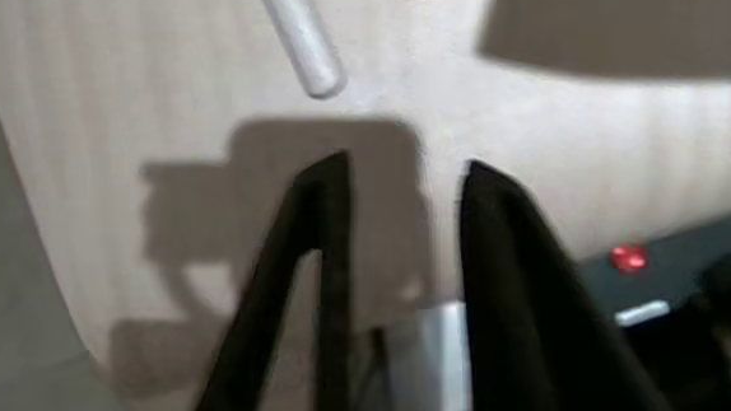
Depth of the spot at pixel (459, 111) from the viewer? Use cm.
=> 21.5
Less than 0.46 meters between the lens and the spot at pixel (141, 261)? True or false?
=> true
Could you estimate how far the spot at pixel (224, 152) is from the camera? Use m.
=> 0.215
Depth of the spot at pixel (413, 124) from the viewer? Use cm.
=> 21.5
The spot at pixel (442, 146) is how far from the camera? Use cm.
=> 21.6
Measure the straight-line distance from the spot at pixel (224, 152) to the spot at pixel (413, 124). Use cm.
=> 4.9
